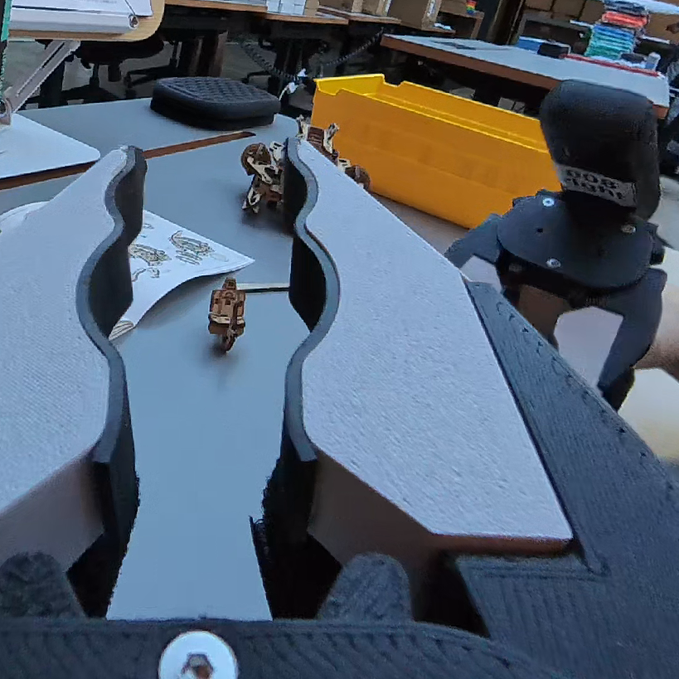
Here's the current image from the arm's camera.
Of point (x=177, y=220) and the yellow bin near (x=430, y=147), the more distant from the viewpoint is the yellow bin near (x=430, y=147).
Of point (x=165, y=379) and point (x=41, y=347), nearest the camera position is point (x=41, y=347).
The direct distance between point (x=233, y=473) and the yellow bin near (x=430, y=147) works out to 48cm.
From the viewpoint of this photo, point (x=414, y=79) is 210cm away.
